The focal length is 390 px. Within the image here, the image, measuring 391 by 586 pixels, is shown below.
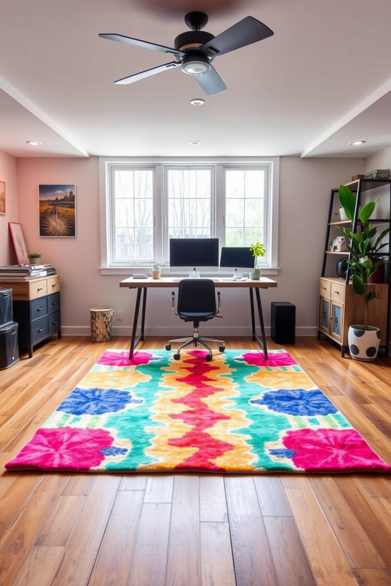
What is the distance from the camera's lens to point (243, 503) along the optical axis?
70.2 inches

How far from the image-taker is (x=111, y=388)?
323 centimetres

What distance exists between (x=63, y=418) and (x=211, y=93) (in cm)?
235

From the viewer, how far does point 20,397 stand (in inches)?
119

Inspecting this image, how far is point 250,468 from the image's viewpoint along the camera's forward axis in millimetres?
2037

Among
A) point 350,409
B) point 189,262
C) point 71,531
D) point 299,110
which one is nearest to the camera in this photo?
point 71,531

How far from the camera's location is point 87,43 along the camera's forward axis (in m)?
2.30

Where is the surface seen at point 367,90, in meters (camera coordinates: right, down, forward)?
(1.29, -1.52, 2.95)

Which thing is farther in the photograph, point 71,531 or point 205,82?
point 205,82

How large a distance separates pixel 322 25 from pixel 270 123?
65.6 inches

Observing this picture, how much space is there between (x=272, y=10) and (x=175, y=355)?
3023 mm

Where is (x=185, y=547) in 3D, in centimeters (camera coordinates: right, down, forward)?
(-4, 98, 151)

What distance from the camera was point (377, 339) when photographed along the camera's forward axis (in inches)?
157

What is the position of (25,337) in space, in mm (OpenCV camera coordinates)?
(-1804, 473, 4172)

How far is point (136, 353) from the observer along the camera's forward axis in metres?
4.32

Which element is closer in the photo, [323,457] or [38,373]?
[323,457]

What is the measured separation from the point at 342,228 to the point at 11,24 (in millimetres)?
3305

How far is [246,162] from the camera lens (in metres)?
5.12

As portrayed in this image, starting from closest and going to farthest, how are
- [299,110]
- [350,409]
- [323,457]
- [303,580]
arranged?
1. [303,580]
2. [323,457]
3. [350,409]
4. [299,110]

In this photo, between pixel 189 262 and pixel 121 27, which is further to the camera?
pixel 189 262

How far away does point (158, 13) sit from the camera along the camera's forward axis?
2016 millimetres

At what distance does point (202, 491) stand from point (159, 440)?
20.7 inches

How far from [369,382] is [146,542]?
2.54 metres
